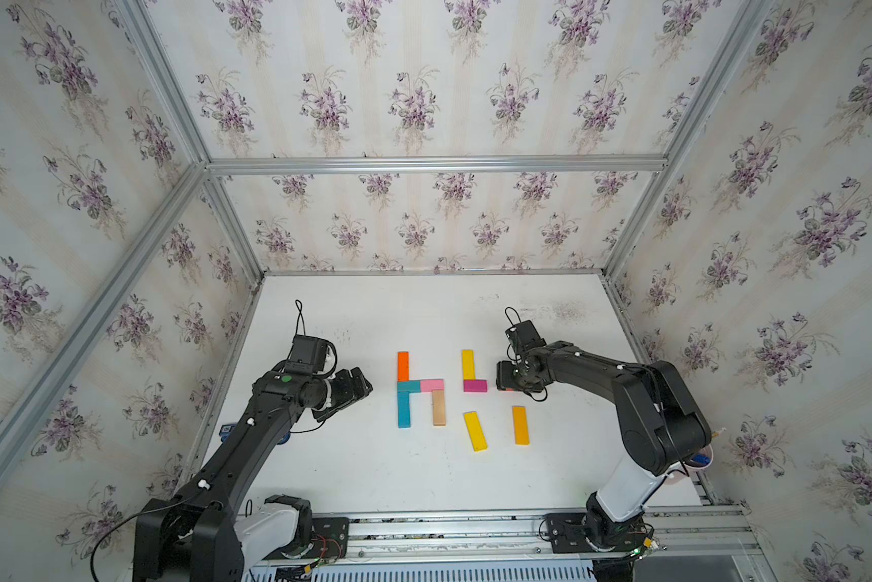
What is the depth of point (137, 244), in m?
0.730
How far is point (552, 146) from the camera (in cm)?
96.8
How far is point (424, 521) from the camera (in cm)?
78.3
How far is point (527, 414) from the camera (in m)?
0.915
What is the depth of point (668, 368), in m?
0.516
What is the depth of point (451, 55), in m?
0.809
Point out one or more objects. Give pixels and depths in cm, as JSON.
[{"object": "magenta wooden block", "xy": [468, 385], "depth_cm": 96.6}, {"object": "orange wooden block", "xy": [403, 357], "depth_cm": 101.3}, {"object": "natural beige wooden block", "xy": [439, 397], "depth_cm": 93.9}, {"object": "amber long wooden block", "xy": [522, 430], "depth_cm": 89.1}, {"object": "yellow long wooden block", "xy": [478, 443], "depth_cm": 87.5}, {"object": "yellow short wooden block", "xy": [468, 359], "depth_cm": 101.1}]
